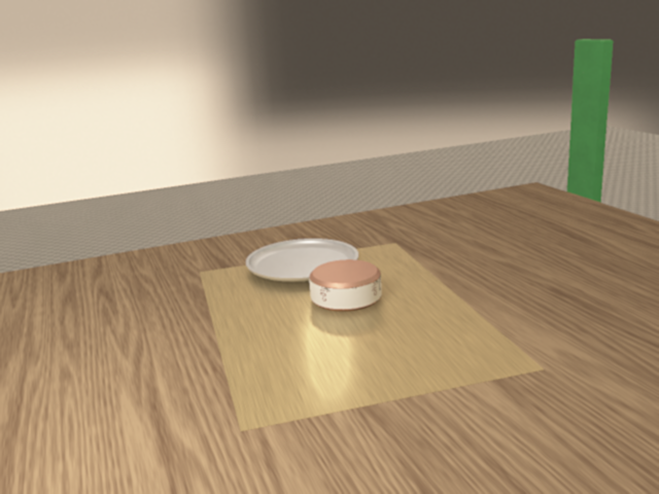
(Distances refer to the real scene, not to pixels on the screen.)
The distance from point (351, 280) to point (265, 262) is 20 centimetres.
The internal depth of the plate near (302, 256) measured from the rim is 1 centimetre.
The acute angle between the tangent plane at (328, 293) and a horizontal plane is 90 deg.
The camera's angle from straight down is 71 deg.
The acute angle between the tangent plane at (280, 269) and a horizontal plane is 0 deg.
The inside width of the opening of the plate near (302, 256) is 15 centimetres.
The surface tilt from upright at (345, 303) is 0 deg.
